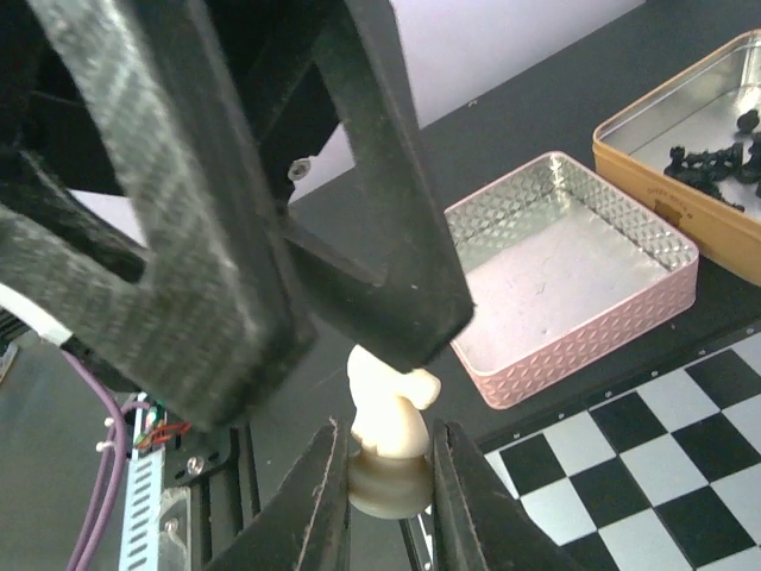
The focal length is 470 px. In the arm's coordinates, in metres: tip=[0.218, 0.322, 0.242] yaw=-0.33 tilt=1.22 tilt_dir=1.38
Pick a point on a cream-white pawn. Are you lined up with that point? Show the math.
Cream-white pawn: pixel (389, 470)
Going straight down, the gripper lands at: (389, 448)
Error right in the picture: about 0.003 m
Error up in the picture: about -0.008 m
Picture right, in the arm's axes = (cos(yaw), sin(yaw)) = (cos(-0.33), sin(-0.33)) = (0.946, -0.324)
Picture up, in the arm's axes = (-sin(yaw), cos(yaw)) = (0.324, 0.946)
Move = error right * picture right + error up * picture up = 0.003 * (0.946, -0.324) + (-0.008) * (0.324, 0.946) = (0.000, -0.009) m
New position = tip + move = (0.218, 0.322) + (0.000, -0.009) = (0.218, 0.313) m
Length of the move = sqrt(0.000^2 + (-0.009)^2) = 0.009 m
Lined up (within 0.02 m)? 0.009 < 0.02, so yes
